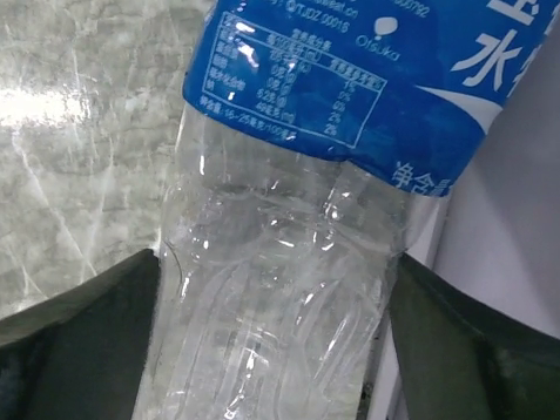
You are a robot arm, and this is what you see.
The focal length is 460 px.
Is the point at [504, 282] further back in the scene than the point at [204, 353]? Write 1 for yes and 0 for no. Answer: 0
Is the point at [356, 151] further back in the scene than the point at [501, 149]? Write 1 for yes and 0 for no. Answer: 0
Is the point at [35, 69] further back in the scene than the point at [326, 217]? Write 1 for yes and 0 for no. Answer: 0
